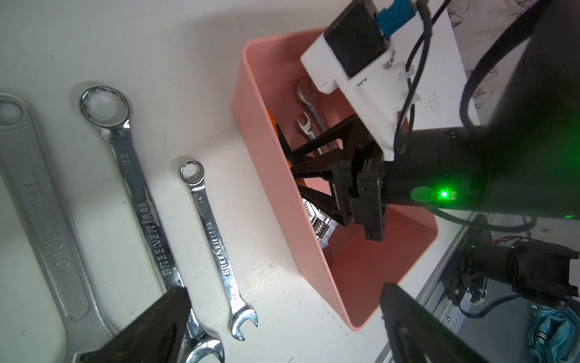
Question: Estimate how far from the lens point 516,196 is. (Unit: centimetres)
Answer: About 11.8cm from the camera.

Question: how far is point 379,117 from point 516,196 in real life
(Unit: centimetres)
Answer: About 8.9cm apart.

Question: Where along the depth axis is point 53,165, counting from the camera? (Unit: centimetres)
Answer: The camera is 15.1cm from point 53,165.

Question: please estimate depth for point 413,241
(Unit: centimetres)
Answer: Estimated at 23.4cm.

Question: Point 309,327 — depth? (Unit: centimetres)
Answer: The depth is 24.7cm.

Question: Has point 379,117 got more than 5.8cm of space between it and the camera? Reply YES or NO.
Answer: YES

